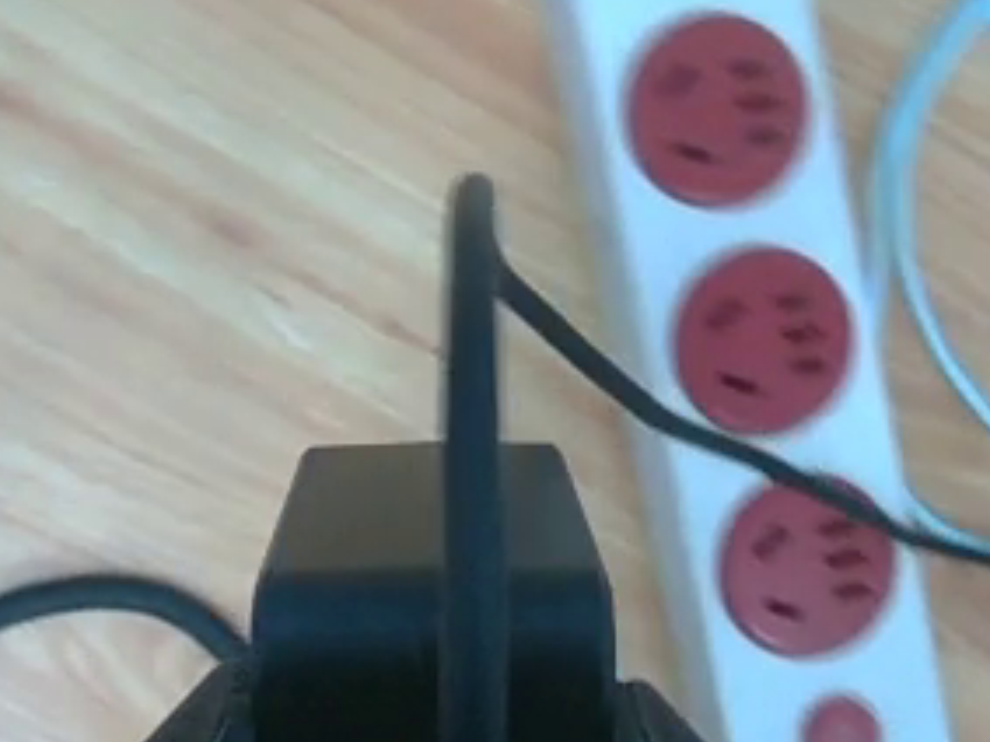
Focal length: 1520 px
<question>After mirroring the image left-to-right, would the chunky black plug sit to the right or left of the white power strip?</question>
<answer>Right.</answer>
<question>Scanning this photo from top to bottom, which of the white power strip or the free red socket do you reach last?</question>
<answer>The white power strip.</answer>
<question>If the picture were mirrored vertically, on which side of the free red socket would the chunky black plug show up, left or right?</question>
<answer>Left.</answer>
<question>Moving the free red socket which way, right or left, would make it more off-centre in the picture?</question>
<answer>Right.</answer>
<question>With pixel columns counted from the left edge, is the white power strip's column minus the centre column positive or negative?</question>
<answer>Positive.</answer>
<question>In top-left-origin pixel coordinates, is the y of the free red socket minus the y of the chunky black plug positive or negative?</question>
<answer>Negative.</answer>
